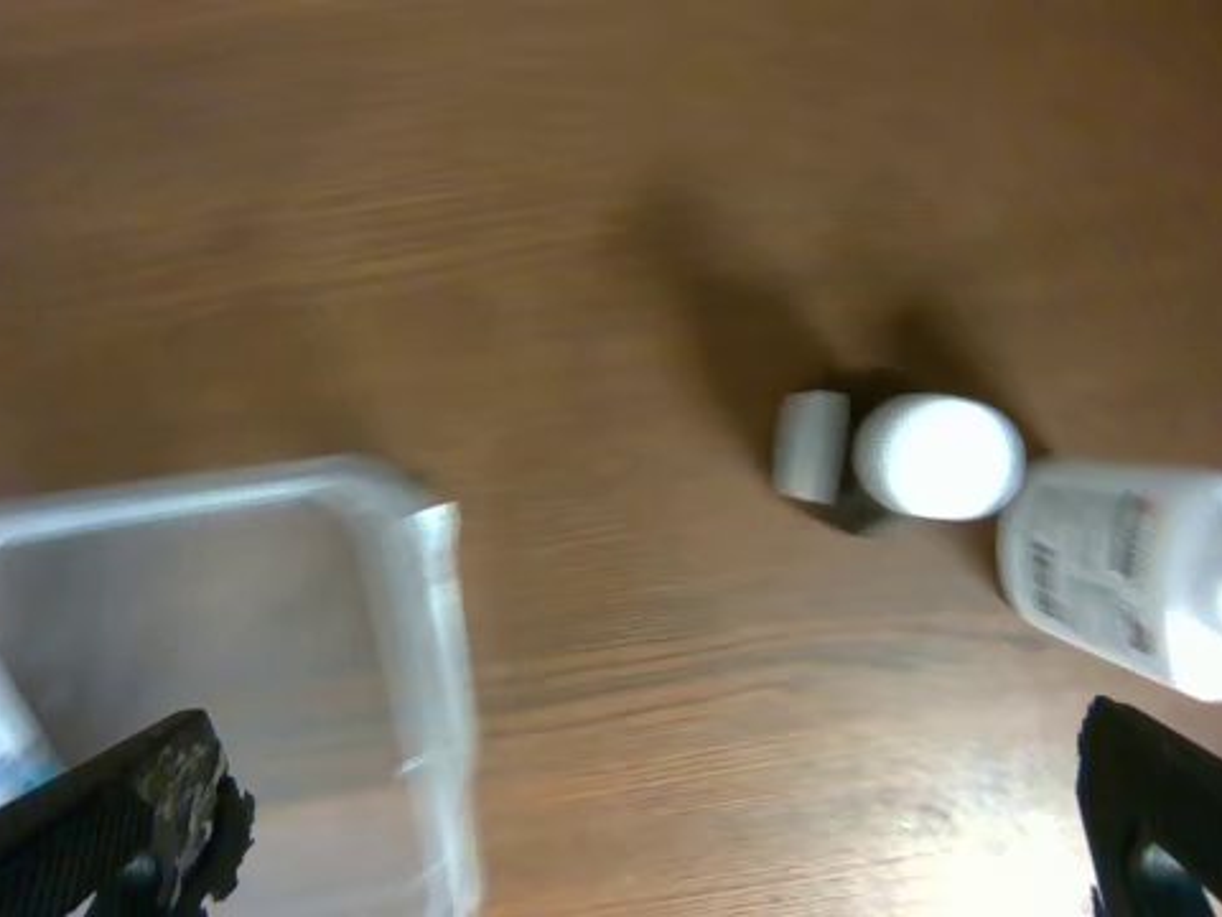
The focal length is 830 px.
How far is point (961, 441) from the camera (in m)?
0.201
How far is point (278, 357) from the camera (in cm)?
30.1
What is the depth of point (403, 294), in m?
0.302
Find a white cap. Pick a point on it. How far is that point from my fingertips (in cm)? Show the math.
Where the fingertips would meet: pixel (617, 759), depth ≈ 9.5 cm
White cap: pixel (940, 444), depth ≈ 20.2 cm
Forward = object depth − fingertip depth = 20.2 − 9.5 = 10.7 cm
Right of the fingertips ≈ 7.9 cm
Down from the fingertips ≈ -3.8 cm
Total distance = √(forward² + right² + down²) = √(10.7² + 7.9² + (-3.8)²) = 13.8 cm
